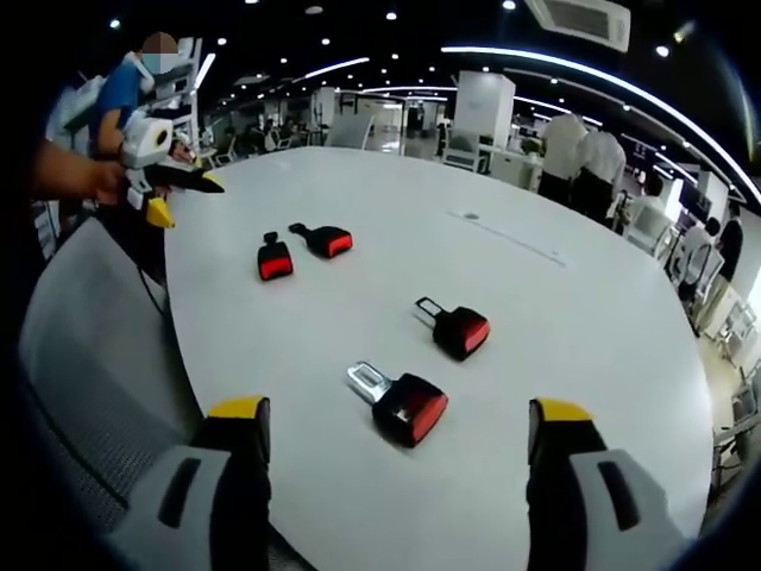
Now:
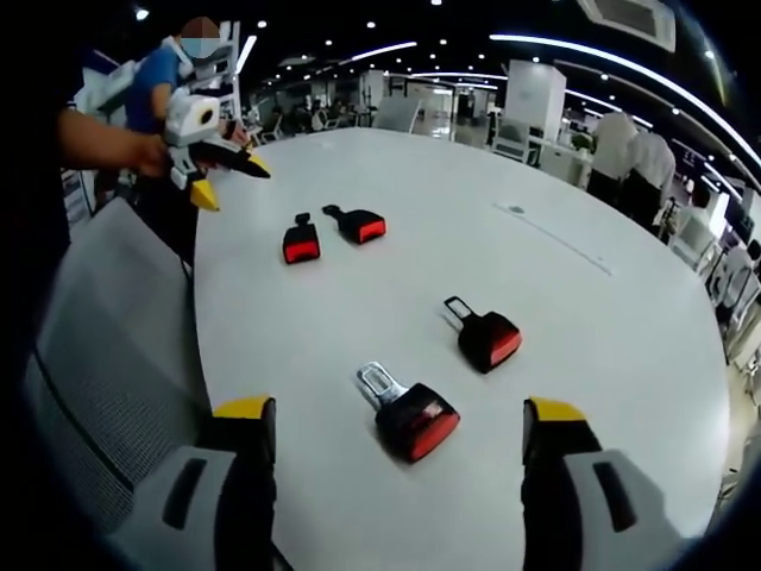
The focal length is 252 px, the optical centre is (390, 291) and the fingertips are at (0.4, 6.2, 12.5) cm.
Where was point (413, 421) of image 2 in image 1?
[407, 408]
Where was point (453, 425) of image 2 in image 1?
[443, 407]
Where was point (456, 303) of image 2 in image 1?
[426, 303]
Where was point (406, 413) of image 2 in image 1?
[399, 402]
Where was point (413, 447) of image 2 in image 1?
[411, 432]
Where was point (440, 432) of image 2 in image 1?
[432, 415]
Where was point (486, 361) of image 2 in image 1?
[462, 349]
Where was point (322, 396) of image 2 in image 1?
[316, 397]
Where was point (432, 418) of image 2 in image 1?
[423, 403]
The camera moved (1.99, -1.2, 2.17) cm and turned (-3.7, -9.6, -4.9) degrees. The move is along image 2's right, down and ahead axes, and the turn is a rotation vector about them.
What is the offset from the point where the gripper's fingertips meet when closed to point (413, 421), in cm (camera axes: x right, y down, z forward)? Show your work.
Same point in image 1: (407, 408)
Lens distortion: too large to triangulate
Depth ≈ 15.5 cm
Right of the camera ≈ 1.6 cm
Down from the camera ≈ 8.9 cm
From the fingertips = (right, down, depth) - fingertips = (1.6, 8.9, 15.5) - (0.4, 6.2, 12.5) = (1.2, 2.7, 3.0) cm
Would the fingertips close on that exact spot? no
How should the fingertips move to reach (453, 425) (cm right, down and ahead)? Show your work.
Same point in image 1: (443, 407)
Lens distortion: too large to triangulate
Depth ≈ 15.9 cm
Right of the camera ≈ 4.6 cm
Down from the camera ≈ 9.7 cm
From the fingertips = (right, down, depth) - fingertips = (4.6, 9.7, 15.9) - (0.4, 6.2, 12.5) = (4.2, 3.5, 3.4) cm
Would the fingertips close on that exact spot? no
